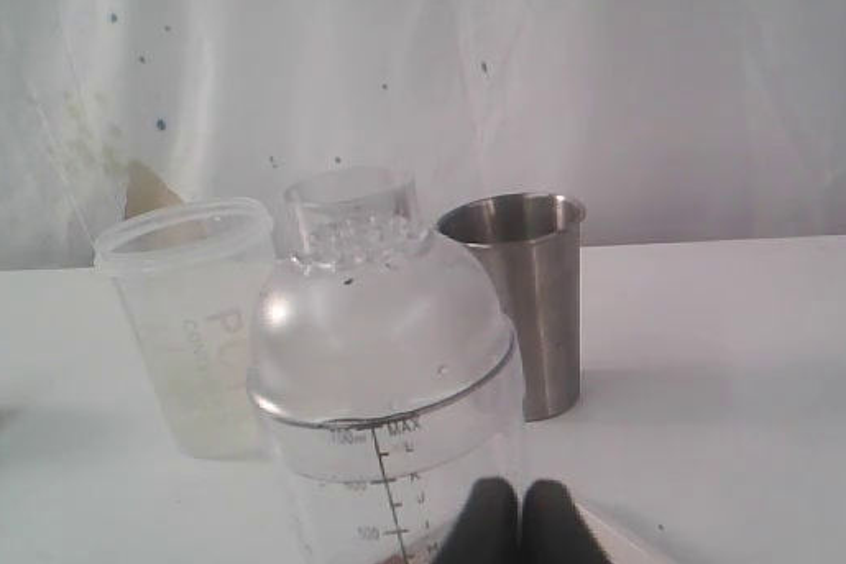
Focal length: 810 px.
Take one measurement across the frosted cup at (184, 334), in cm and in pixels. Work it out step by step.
Real size ≈ 15.6 cm
Endpoints: (184, 204), (184, 451)
Size in pixels = 451 - 204 = 247 px
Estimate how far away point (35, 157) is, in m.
0.860
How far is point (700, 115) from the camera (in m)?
0.719
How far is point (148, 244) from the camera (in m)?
0.479
